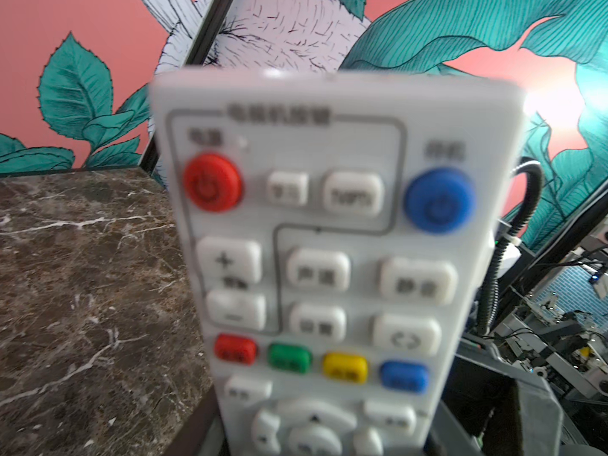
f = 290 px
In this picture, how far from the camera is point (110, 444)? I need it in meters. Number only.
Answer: 0.364
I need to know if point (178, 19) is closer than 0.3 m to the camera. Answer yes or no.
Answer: No
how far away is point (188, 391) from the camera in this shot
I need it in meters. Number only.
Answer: 0.459
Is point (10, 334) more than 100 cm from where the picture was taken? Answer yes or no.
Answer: No
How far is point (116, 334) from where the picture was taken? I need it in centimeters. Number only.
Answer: 46.1
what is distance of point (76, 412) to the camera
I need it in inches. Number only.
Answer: 14.5
